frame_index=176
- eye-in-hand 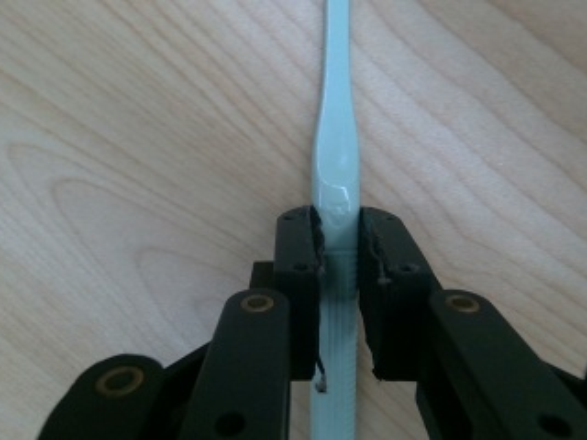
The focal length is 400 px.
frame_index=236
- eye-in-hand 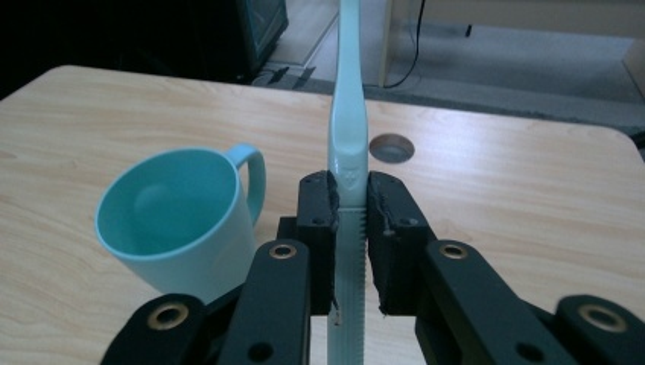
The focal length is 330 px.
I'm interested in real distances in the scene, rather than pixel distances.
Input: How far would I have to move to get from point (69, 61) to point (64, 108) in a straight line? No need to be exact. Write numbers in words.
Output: one hundred six centimetres
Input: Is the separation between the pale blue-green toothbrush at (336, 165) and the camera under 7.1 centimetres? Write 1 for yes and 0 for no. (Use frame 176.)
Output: 0
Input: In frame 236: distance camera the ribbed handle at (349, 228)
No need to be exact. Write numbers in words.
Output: nine centimetres
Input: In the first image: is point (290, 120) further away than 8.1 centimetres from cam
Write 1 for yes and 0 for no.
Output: 1
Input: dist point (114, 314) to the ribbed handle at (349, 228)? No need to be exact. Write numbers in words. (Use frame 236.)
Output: twenty-five centimetres
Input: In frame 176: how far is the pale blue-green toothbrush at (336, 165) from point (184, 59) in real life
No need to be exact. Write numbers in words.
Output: five centimetres
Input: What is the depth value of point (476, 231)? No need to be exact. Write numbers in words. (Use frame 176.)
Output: eleven centimetres
